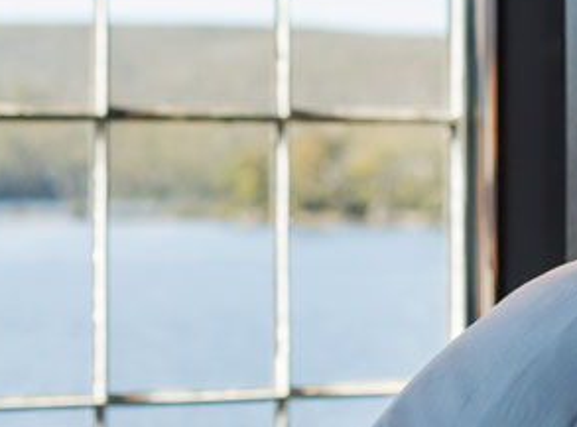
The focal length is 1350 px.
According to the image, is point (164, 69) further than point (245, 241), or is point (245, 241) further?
point (245, 241)

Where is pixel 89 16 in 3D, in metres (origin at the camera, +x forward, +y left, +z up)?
(2.44, 0.36, 0.36)

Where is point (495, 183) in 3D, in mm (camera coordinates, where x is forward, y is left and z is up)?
(2450, -378, 54)

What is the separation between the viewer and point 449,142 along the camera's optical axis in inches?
101

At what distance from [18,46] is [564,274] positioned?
13.4m

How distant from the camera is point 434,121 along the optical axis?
2527 mm

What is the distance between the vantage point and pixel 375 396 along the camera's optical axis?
2.62 metres

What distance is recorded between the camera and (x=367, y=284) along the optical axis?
32.1m

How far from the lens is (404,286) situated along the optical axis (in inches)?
1268

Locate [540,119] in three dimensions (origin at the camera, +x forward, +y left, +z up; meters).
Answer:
(2.45, -0.46, 0.17)

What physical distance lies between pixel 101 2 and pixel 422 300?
3020 cm

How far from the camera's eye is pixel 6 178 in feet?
16.5

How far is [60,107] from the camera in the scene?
235cm

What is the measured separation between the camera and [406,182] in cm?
2473

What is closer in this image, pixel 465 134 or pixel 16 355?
pixel 465 134

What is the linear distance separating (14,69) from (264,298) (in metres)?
16.7

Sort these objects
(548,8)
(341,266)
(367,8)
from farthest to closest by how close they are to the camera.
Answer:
(341,266), (367,8), (548,8)

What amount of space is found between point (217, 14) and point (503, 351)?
40.3 ft

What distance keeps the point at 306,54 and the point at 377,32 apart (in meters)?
9.56

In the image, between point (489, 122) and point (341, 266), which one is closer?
point (489, 122)

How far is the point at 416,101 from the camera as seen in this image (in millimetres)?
24775

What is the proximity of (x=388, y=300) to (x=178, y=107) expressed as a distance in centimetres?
2831

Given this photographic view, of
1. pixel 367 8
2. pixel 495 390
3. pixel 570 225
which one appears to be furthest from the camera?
pixel 367 8
